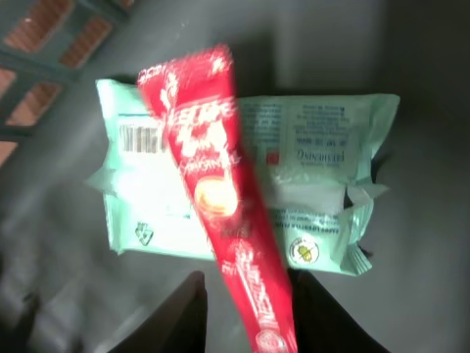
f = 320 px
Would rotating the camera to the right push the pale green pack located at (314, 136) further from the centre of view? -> No
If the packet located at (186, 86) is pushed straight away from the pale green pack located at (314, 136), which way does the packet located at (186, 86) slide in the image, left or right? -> Left
